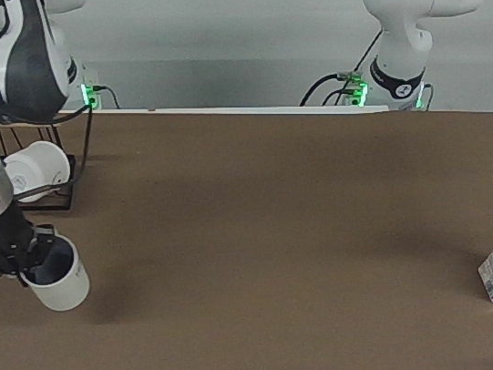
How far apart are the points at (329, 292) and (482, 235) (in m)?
0.33
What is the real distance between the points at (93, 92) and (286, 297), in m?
0.74
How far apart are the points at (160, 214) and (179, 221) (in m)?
0.04
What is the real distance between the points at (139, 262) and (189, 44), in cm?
105.1
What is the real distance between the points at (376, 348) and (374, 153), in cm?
44.3
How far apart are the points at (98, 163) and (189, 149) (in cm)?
19.0
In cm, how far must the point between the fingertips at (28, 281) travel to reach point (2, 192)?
21.1
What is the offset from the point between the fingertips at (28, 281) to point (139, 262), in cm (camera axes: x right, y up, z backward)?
13.1, 1.3, -20.2
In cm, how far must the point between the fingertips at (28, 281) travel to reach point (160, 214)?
32.6
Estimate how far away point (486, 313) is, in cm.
96.6
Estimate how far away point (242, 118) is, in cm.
124.5
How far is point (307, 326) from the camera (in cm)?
95.1
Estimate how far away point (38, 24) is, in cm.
64.2
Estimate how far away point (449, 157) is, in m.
1.17
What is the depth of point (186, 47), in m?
1.85
